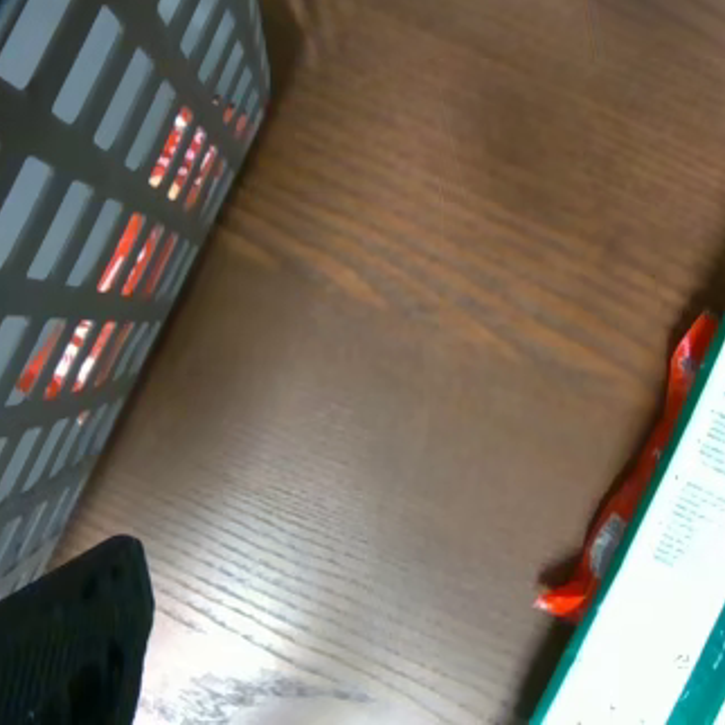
Quick one, camera's view: which side of the packet near column 566, row 600 is closer to the gripper, left or right?
[A] left
[B] right
[A]
Would you be wrong to say the packet near column 566, row 600 is in neither the centre nor the left of the picture?
[A] no
[B] yes
[A]
